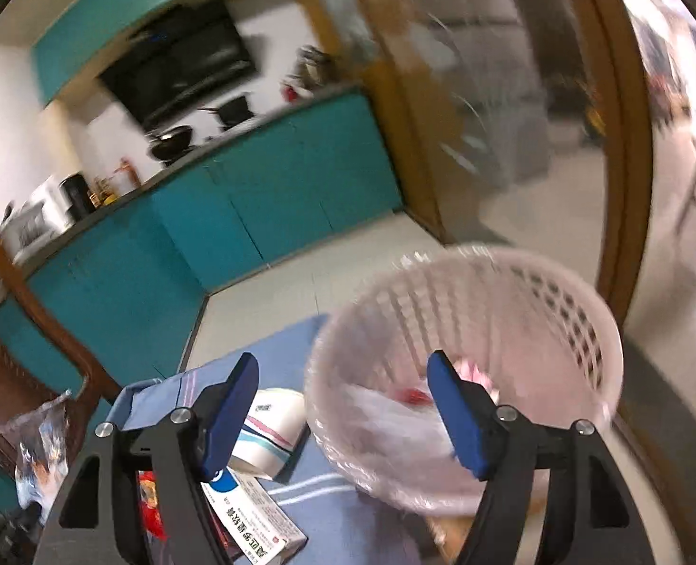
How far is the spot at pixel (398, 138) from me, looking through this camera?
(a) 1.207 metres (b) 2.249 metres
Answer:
a
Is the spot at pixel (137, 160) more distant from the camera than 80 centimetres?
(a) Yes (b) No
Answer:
a
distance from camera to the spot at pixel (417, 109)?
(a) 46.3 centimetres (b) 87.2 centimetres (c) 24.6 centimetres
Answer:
b
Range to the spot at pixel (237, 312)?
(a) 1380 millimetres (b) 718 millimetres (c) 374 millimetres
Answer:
a
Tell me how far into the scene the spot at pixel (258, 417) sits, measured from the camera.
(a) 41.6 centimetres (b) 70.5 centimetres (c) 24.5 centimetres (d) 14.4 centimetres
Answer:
c
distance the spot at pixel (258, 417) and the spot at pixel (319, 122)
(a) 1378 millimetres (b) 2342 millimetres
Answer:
a
